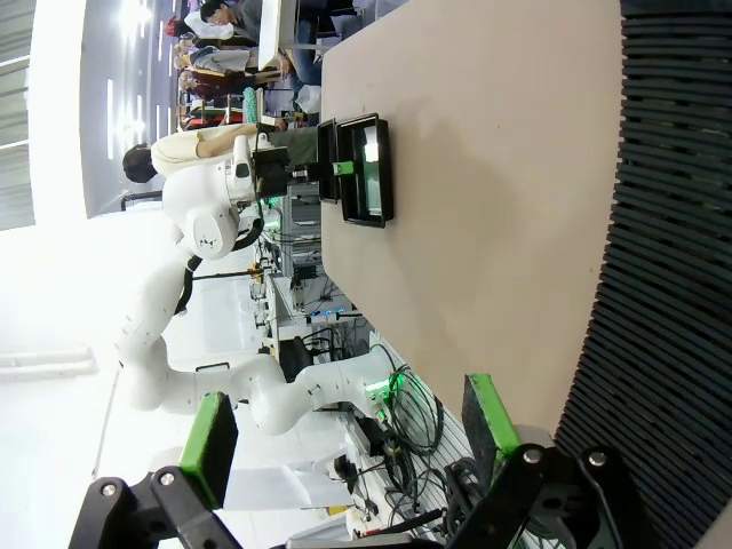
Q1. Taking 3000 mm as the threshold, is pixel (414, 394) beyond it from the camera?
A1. No

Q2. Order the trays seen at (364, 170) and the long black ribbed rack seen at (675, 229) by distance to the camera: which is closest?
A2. long black ribbed rack

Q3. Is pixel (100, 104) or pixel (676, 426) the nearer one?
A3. pixel (676, 426)

